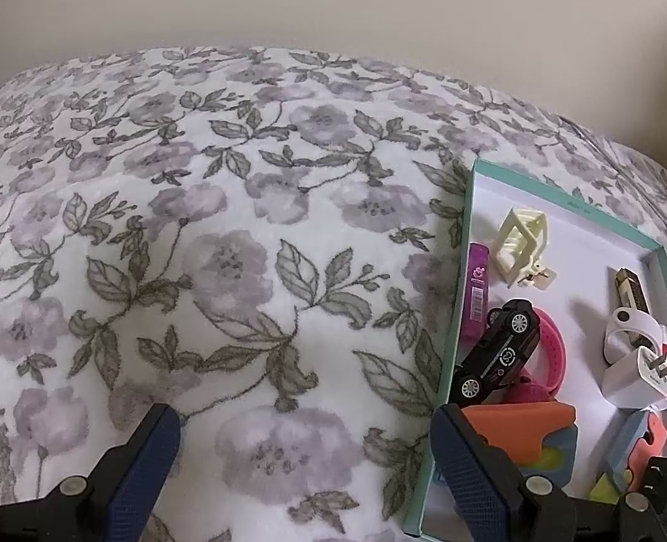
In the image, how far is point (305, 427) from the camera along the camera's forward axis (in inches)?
7.83

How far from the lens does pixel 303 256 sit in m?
0.269

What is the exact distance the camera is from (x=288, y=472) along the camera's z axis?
183 millimetres

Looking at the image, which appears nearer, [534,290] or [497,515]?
[497,515]

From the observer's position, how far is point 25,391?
18.6cm

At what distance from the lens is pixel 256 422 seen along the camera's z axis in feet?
0.649

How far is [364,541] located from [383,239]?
8.07 inches

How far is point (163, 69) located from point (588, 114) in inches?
24.98

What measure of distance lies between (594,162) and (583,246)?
0.194m

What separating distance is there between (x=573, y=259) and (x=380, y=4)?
0.409 meters

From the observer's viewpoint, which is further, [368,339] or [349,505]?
[368,339]

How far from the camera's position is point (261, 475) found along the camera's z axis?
0.592 feet

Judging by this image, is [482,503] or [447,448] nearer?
[482,503]

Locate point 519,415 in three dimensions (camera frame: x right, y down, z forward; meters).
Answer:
(0.090, 0.066, 0.156)

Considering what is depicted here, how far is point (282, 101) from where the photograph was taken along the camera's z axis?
394 millimetres

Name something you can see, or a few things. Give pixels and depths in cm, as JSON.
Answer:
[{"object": "flowered tabletop", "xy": [181, 266], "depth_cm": 25.6}, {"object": "black toy car", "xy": [496, 350], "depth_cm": 18.8}, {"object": "purple strip", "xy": [478, 282], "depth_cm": 25.2}]

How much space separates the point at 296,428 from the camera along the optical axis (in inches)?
7.79

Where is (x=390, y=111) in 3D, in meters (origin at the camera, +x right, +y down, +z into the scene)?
(0.065, -0.179, 0.396)
